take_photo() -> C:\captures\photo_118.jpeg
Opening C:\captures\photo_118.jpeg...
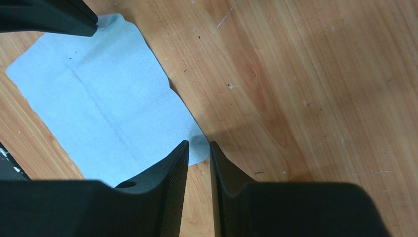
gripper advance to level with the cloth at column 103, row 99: 3 centimeters.
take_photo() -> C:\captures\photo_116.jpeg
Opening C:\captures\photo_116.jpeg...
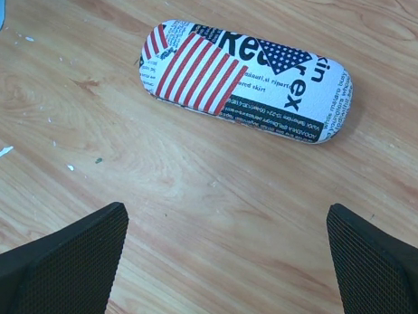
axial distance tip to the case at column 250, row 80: 14 centimeters.
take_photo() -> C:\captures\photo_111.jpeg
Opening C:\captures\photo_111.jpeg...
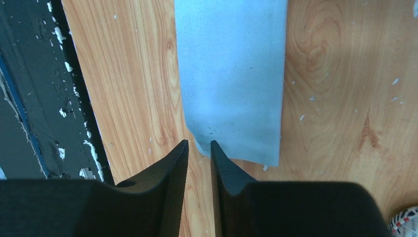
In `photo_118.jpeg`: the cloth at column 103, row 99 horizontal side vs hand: Left.
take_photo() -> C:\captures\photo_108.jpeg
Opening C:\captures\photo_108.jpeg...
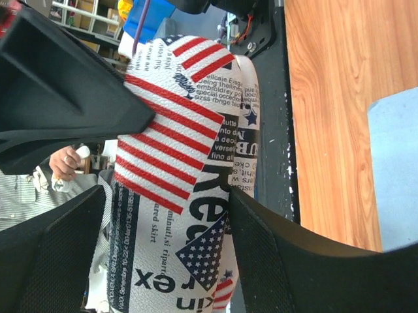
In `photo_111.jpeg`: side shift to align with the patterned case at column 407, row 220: Right by 14 centimeters.
